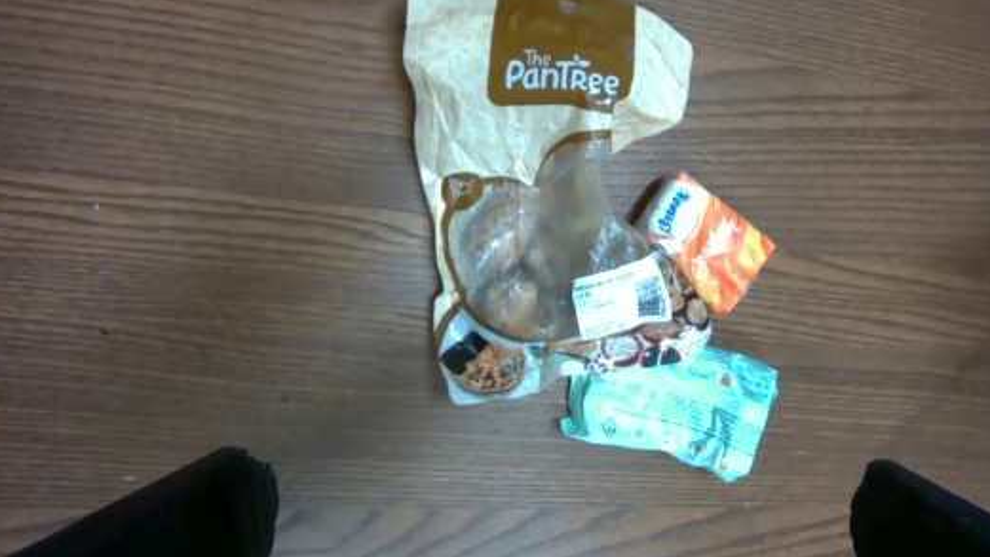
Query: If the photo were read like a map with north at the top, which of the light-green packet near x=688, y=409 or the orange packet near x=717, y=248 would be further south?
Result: the light-green packet
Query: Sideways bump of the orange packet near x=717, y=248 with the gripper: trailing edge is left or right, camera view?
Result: left
